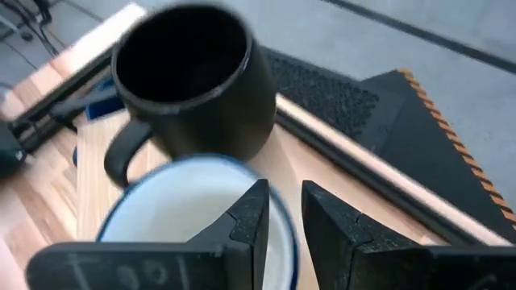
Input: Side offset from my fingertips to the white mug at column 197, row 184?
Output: 1.5 inches to the left
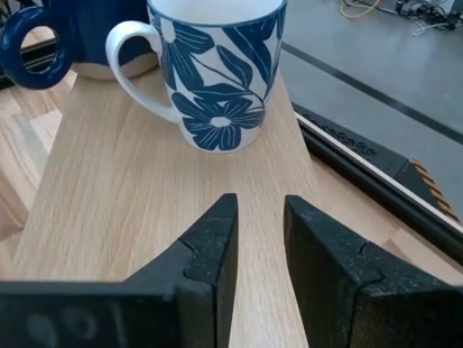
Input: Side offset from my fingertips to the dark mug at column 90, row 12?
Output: 4.4 inches to the left
